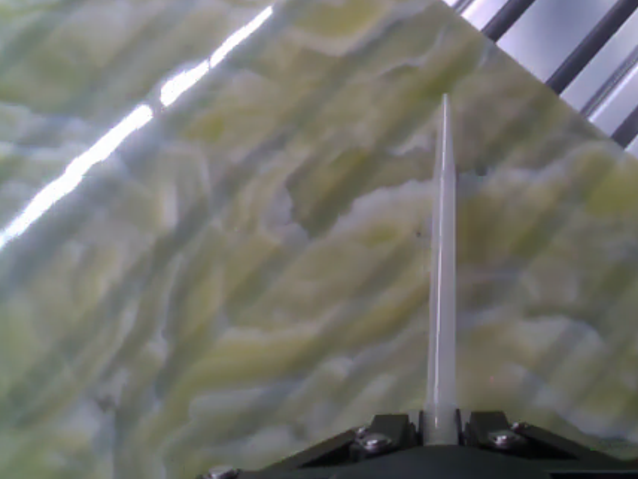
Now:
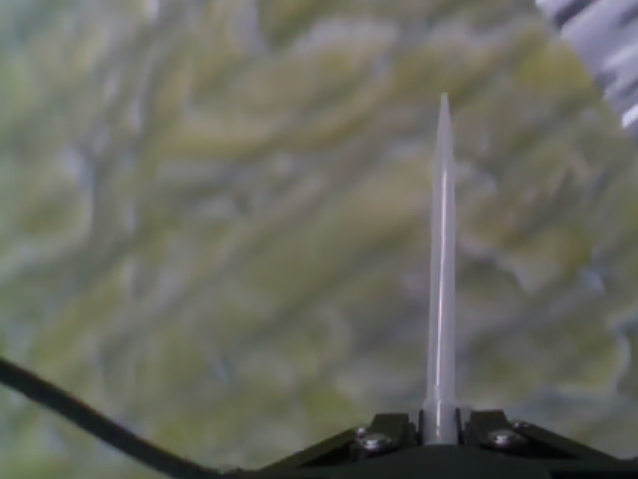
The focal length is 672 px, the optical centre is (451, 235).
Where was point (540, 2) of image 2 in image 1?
[594, 127]
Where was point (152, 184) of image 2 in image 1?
[183, 425]
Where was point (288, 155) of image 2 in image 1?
[345, 353]
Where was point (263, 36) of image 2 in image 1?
[298, 224]
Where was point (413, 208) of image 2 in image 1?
[508, 386]
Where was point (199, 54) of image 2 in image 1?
[227, 258]
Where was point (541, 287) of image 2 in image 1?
out of view
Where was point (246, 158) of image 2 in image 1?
[295, 368]
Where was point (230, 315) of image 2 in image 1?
out of view
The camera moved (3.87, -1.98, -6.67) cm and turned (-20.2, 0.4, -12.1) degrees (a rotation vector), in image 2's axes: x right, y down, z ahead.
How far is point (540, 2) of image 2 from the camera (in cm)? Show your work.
In image 1: (594, 127)
Lens distortion: small
Corrected for the turn = (594, 127) rotated by (20.2, -0.4, 12.1) degrees = (655, -102)
Disparity in x = 655 − 540 = 115 px
Pixels from centre = 655 − 451 = 204 px
Depth = (focal length × move right − pixels from centre × move ahead) ÷ disparity = (672 × 3.87 − 204 × (-6.67)) ÷ 115 = (2600.64 − (-1360.68)) ÷ 115 = 3961.32 ÷ 115 = 34.4 cm
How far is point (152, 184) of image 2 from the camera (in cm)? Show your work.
In image 1: (183, 425)
Lens distortion: small
Corrected for the turn = (183, 425) rotated by (20.2, -0.4, 12.1) degrees = (175, 126)
Disparity in y = 126 − 184 = -58 px
Pixels from centre = 126 − 235 = -109 px
Depth = (focal length × move down − pixels from centre × move ahead) ÷ disparity = (672 × (-1.98) − (-109) × (-6.67)) ÷ (-58) = (-1330.56 − 727.03) ÷ (-58) = -2057.59 ÷ (-58) = 35.5 cm
